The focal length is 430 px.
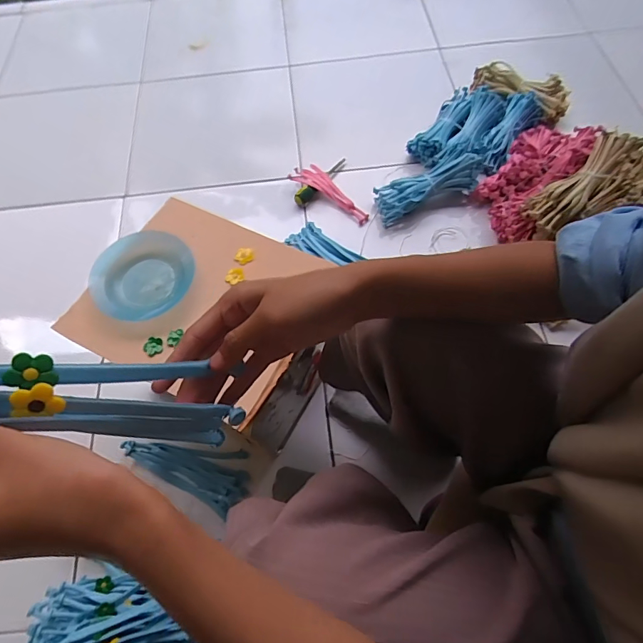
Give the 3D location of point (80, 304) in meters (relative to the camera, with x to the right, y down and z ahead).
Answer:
(-0.302, -0.022, 0.525)

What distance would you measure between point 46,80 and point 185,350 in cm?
162.4

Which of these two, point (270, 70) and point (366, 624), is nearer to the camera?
point (366, 624)

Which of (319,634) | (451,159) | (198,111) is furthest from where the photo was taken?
(198,111)

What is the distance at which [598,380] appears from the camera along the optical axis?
26.9 centimetres

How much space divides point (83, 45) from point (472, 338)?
1542 millimetres

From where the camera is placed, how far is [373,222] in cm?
85.6

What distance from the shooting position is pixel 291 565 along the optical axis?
26.7cm

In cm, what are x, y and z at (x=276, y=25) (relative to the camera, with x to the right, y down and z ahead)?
(-13.8, -91.2, 130.8)

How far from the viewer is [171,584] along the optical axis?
0.604ft

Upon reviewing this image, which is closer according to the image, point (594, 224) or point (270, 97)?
point (594, 224)

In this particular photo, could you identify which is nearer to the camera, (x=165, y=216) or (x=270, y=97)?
(x=165, y=216)

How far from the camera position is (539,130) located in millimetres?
860

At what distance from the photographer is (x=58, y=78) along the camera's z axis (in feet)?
4.587

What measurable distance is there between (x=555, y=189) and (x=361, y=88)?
0.702 metres

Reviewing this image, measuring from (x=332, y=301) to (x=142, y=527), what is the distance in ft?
0.528

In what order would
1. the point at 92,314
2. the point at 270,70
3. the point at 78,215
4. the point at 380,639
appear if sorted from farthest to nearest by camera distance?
the point at 270,70, the point at 78,215, the point at 92,314, the point at 380,639

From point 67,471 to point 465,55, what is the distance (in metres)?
1.244

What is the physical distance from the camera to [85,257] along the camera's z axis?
1002mm

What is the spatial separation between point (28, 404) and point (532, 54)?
1.316 m

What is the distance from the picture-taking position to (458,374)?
1.284ft

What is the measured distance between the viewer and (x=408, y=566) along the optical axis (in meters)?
0.303

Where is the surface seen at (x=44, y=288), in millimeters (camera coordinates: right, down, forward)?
(-678, -81, 1023)
